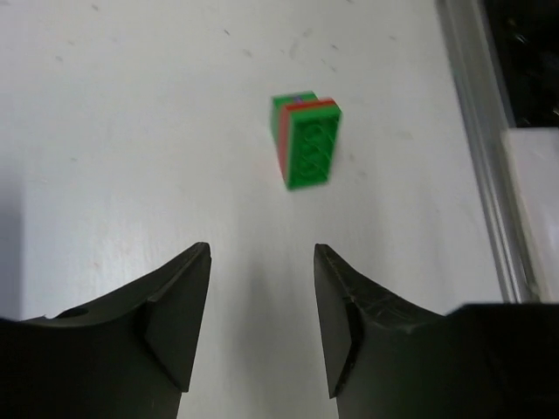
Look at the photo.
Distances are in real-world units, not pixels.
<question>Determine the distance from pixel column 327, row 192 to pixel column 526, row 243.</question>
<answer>Roughly 17.2 cm.</answer>
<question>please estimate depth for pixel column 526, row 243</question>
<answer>Roughly 27.9 cm.</answer>
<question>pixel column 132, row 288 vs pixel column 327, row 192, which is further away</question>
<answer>Pixel column 327, row 192.</answer>
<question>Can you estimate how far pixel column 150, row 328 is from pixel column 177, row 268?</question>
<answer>Roughly 3.3 cm.</answer>
